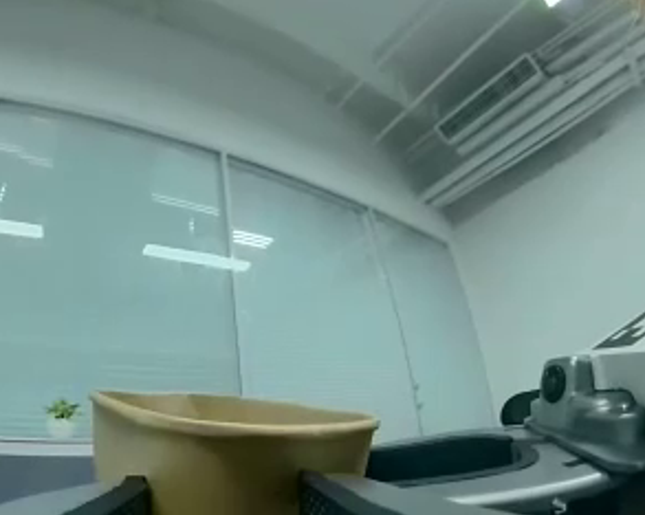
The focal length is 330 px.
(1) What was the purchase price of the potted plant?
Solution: The photo cannot show that.
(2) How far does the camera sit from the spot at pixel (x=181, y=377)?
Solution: 94.1 cm
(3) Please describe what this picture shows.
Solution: The picture shows an indoor room viewed from a low angle, with a gripper at a tan container in the foreground, grey and black equipment to the right, and large glass panels and a white ceiling beyond.
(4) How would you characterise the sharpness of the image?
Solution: The image is somewhat soft and lacks fine detail.
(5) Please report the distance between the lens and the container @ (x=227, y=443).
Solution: 7.8 cm
